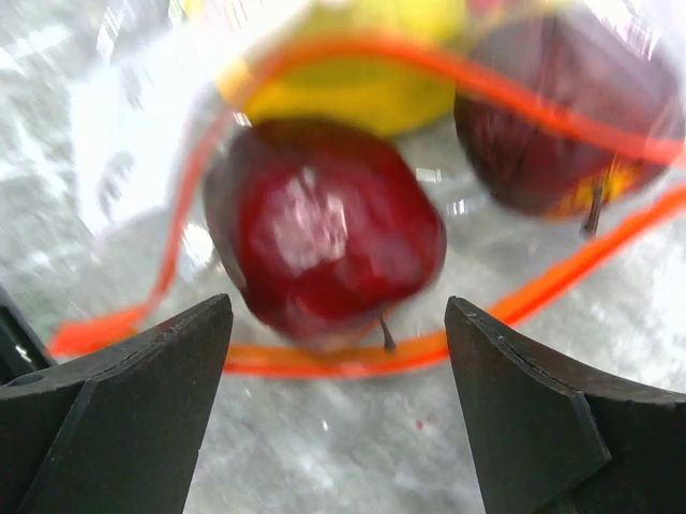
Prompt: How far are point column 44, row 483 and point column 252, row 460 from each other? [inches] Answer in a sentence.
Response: Between point column 44, row 483 and point column 252, row 460, the distance is 5.4 inches.

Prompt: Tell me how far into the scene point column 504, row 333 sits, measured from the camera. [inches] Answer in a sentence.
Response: From the viewpoint of this photo, point column 504, row 333 is 4.1 inches away.

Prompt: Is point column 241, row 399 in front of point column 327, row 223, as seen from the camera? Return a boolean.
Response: false

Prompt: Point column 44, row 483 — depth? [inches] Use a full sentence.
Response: The distance between the camera and point column 44, row 483 comes out to 2.5 inches.

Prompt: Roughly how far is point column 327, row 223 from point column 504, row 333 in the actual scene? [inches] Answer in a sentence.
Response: Going straight from point column 327, row 223 to point column 504, row 333 covers 2.4 inches.

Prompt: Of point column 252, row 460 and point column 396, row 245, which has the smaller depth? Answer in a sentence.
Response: Point column 252, row 460 and point column 396, row 245 differ in depth, and the closer of them is point column 396, row 245.

